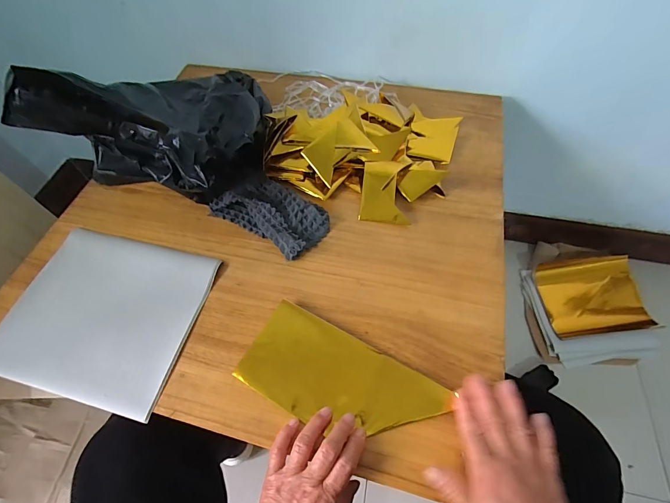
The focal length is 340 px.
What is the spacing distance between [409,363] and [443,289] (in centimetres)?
10.6

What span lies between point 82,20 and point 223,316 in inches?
44.40

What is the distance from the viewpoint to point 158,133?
48.3 cm

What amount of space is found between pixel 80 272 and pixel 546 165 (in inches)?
38.52

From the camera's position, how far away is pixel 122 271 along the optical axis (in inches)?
17.92

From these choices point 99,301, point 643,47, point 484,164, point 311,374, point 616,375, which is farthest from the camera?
point 616,375

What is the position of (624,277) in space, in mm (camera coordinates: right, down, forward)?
(756, 69, 932)

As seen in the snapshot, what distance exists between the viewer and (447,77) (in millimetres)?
866

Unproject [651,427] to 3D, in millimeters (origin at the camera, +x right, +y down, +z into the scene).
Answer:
(687, 384, 774)

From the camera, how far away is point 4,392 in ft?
2.33

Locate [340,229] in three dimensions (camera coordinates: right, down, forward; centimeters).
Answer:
(0.7, -3.2, 50.5)

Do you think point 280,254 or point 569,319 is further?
point 569,319

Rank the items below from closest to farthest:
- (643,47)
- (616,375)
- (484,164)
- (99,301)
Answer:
(99,301)
(484,164)
(643,47)
(616,375)

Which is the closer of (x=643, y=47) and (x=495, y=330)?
(x=495, y=330)

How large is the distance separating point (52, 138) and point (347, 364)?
1.29 metres

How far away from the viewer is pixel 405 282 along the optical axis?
45.1cm

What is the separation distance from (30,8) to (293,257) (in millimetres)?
1097

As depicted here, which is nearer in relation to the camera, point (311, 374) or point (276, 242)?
point (311, 374)

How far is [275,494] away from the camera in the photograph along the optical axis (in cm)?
32.5

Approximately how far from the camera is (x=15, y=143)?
956mm

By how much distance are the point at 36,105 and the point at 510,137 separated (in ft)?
2.99

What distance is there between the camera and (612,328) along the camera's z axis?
86.8cm

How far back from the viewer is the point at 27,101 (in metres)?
0.42
